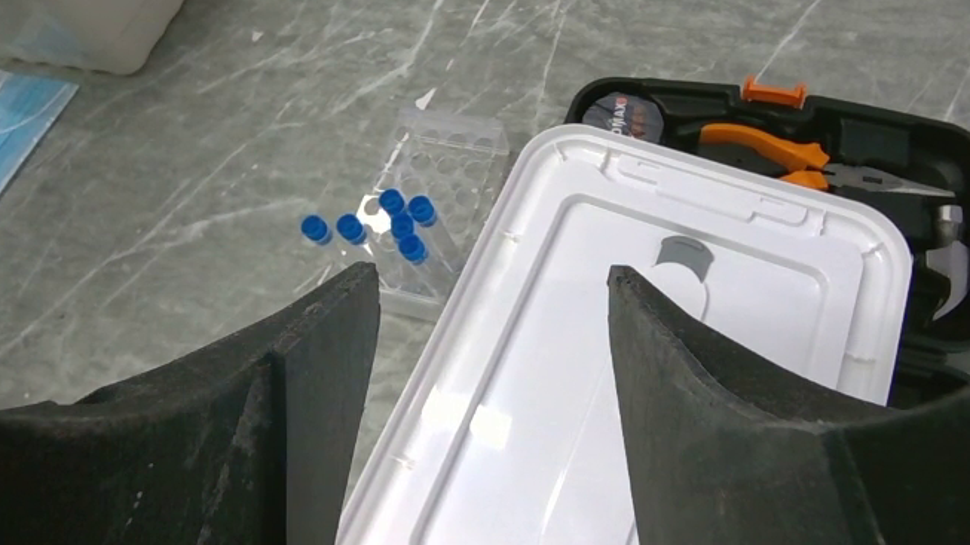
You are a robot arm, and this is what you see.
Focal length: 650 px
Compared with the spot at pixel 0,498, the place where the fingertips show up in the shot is higher.
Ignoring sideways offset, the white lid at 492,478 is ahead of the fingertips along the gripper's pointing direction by 0.018 m.
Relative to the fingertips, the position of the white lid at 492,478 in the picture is lower.
